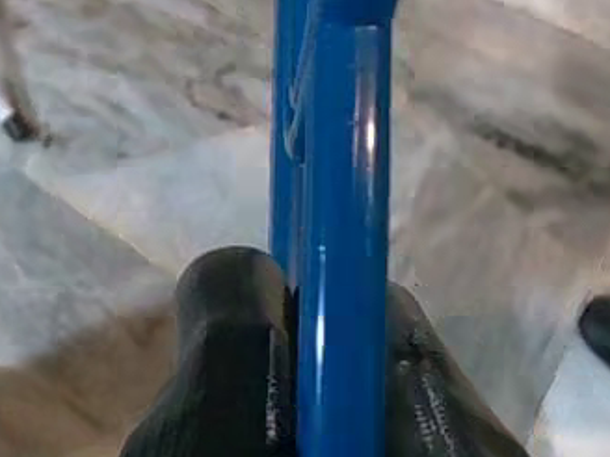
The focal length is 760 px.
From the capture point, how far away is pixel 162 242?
84.9cm

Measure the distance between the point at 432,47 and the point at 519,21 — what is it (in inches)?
4.15

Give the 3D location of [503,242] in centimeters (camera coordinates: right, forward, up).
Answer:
(21.0, 82.5, -1.6)

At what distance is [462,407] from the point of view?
65 mm

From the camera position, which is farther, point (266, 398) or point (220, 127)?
point (220, 127)

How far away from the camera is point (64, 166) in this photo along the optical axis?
0.89 m

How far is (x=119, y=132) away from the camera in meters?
0.89

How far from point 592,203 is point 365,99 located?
32.63 inches

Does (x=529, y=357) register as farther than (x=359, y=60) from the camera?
Yes

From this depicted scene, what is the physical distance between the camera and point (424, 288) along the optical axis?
2.674ft

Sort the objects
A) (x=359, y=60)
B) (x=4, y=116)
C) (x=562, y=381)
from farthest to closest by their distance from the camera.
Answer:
(x=4, y=116)
(x=562, y=381)
(x=359, y=60)

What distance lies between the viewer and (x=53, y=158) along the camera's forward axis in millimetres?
891

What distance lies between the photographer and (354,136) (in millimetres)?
61

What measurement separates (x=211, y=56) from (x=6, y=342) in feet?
1.37

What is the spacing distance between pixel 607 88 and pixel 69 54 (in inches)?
25.12

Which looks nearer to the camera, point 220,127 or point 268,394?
point 268,394

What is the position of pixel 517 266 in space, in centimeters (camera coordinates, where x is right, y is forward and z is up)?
(22.4, 81.6, -4.1)

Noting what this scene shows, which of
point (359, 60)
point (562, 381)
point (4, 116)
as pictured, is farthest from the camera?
point (4, 116)

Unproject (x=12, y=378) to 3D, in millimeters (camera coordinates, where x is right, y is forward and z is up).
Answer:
(-335, 825, -171)

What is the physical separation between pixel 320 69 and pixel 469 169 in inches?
31.92

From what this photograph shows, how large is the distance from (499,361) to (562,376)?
0.06 metres

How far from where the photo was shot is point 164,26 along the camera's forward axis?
925mm

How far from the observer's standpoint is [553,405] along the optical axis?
2.524 ft
